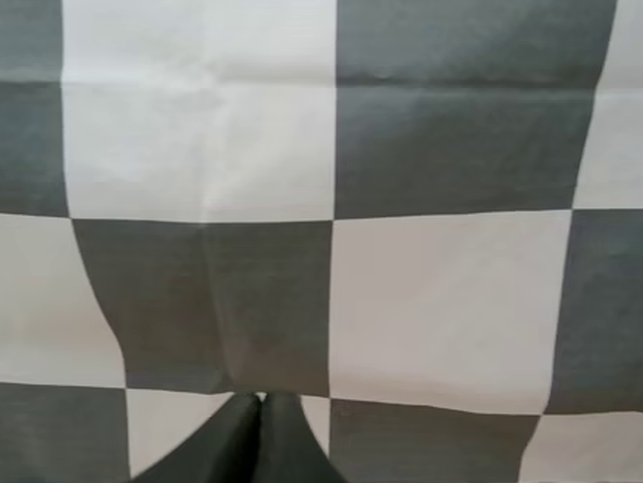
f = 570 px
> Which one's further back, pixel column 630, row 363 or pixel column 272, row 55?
pixel column 630, row 363
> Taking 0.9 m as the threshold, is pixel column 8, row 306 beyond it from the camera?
no
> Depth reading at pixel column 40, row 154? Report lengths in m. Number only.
0.338
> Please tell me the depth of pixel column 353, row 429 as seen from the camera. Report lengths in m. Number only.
0.435
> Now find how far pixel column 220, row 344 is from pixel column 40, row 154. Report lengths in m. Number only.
0.167
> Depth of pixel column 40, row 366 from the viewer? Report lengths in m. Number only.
0.420
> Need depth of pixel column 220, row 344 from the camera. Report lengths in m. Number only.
0.398
